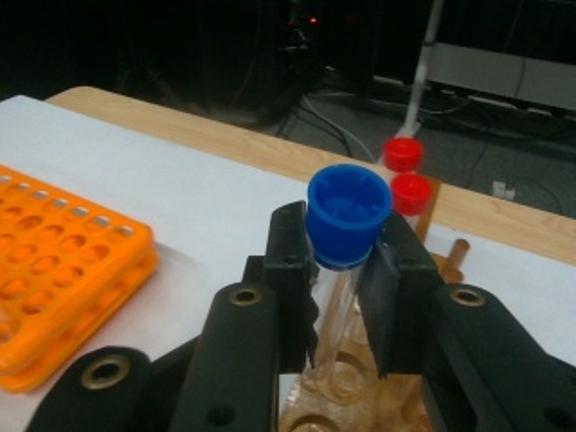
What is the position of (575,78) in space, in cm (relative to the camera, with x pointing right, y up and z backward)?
(99.7, 47.8, -133.0)

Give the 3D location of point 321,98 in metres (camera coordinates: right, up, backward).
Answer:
(0.171, 0.600, -1.986)

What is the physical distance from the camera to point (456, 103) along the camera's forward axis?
188.5cm

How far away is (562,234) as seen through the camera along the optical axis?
38.2cm

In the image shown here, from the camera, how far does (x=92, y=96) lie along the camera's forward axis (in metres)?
0.599

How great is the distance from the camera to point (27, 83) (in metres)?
1.204

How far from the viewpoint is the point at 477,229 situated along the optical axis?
386 mm

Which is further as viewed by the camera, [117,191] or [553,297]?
[117,191]

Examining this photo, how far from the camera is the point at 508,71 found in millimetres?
1411

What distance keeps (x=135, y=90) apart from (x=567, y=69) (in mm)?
1588

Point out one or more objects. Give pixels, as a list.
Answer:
- blue-capped tube (348,224)

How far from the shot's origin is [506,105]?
1.871 meters

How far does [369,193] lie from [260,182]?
0.339 meters

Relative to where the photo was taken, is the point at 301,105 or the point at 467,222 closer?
the point at 467,222

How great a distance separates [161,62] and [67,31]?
347 mm

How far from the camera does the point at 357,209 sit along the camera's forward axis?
0.074 metres

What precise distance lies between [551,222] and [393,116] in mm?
1555

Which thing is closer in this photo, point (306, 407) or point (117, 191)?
point (306, 407)
